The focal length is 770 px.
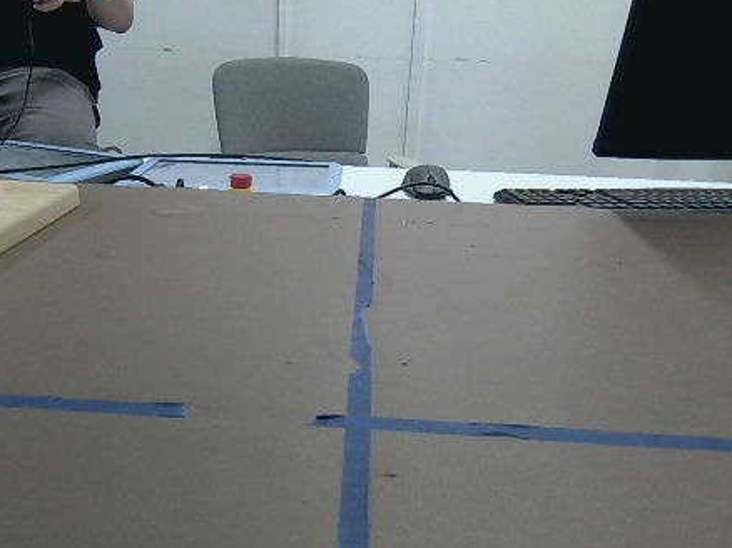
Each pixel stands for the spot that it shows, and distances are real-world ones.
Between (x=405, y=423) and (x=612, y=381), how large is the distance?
111mm

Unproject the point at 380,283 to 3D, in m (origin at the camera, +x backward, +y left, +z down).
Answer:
(-0.478, -0.009, 0.006)

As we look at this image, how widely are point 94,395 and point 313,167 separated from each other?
0.89 meters

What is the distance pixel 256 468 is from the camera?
0.28 m

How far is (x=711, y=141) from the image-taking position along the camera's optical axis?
766 mm

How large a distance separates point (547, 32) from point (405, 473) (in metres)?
2.44

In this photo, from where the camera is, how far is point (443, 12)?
2477 millimetres

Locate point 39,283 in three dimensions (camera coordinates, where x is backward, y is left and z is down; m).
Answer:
(-0.442, 0.191, 0.005)

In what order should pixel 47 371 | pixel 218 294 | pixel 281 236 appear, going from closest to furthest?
pixel 47 371, pixel 218 294, pixel 281 236

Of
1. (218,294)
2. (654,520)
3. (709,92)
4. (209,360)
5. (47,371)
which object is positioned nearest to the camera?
(654,520)

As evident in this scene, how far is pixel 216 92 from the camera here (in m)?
2.05

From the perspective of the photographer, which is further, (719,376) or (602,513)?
(719,376)

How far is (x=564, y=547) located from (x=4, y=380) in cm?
23.8

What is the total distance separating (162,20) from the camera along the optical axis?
8.146 ft

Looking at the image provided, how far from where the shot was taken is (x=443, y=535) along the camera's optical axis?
0.25 metres

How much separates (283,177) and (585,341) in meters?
0.75

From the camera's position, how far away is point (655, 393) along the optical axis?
1.166 ft

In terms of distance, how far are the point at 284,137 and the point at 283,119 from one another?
5.0cm

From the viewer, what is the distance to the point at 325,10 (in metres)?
2.47

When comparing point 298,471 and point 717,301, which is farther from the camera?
point 717,301

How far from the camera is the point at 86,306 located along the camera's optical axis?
41.0cm

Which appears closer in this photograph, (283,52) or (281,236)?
(281,236)

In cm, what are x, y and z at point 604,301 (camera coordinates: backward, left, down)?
(-46.9, -14.1, 1.7)
